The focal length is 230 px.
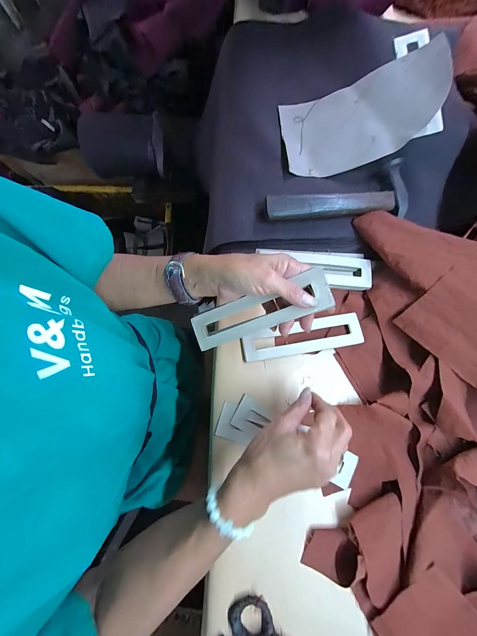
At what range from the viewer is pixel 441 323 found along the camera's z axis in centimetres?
26.7

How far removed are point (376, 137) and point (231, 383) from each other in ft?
1.297

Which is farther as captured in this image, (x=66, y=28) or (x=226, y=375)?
(x=66, y=28)

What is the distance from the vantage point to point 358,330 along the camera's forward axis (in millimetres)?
312

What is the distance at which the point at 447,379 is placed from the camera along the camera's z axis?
26.1 cm

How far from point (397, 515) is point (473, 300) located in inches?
9.82

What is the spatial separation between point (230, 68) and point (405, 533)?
788 millimetres

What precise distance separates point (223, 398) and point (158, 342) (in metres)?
0.160

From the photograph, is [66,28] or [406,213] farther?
[66,28]

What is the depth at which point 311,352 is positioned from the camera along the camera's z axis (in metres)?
0.312

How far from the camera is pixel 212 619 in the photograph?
0.832 ft

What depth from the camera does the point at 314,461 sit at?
19.5 cm

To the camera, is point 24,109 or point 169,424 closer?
point 169,424

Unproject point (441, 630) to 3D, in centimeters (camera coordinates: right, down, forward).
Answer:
(20.3, 31.4, 23.4)

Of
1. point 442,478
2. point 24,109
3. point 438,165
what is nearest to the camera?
point 442,478

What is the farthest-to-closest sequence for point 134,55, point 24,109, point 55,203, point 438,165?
point 24,109 → point 134,55 → point 438,165 → point 55,203

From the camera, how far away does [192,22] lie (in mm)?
552

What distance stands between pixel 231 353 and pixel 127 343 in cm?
12.7

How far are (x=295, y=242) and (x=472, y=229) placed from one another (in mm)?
209

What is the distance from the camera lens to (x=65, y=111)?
0.818 meters

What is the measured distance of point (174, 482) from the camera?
0.370m

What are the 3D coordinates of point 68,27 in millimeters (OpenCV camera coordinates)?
(-460, -786, 630)

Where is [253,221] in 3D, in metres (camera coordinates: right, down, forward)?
(0.022, -0.141, 0.338)
